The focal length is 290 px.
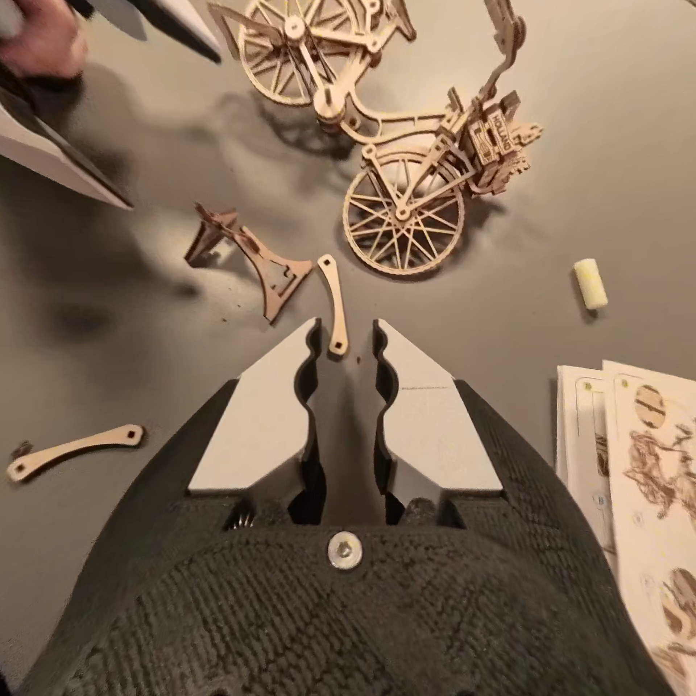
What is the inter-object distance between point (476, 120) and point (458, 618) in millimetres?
184

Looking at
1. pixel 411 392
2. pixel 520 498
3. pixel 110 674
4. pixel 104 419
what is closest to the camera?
pixel 110 674

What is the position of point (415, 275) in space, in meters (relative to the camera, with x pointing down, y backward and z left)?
(-0.041, -0.166, -0.039)

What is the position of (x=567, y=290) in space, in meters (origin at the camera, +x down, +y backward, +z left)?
(-0.033, -0.168, -0.127)

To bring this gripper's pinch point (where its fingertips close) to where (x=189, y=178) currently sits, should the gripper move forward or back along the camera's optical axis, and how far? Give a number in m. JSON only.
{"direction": "forward", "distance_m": 0.019}

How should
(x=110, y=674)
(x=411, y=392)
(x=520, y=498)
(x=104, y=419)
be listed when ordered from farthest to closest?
(x=104, y=419) → (x=411, y=392) → (x=520, y=498) → (x=110, y=674)

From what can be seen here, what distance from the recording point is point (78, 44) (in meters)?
0.168

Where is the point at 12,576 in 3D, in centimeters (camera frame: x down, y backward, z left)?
(9.7, -12.4, 14.2)

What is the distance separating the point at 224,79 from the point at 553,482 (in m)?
0.272

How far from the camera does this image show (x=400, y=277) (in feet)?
0.541

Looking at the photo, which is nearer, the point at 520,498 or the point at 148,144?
the point at 520,498

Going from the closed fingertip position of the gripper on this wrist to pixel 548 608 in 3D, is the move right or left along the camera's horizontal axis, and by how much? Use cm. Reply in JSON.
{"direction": "right", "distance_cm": 3.0}

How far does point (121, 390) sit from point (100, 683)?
134 millimetres

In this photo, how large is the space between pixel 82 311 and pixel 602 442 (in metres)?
0.270

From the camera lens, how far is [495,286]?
0.547ft

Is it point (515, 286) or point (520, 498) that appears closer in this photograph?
point (520, 498)

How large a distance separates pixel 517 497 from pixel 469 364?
0.101m

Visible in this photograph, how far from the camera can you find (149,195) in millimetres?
169

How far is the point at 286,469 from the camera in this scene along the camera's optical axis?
0.068 metres

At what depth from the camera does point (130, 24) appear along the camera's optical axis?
137mm

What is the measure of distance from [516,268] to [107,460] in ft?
0.769

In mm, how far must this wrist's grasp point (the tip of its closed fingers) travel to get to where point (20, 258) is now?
178

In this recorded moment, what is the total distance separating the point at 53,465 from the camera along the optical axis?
0.441ft

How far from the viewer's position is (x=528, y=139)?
0.140 meters

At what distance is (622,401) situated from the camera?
13.0 cm

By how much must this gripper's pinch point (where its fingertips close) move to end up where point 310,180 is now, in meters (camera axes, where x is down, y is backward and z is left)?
(-0.088, -0.023, 0.022)

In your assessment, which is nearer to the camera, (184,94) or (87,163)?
(87,163)
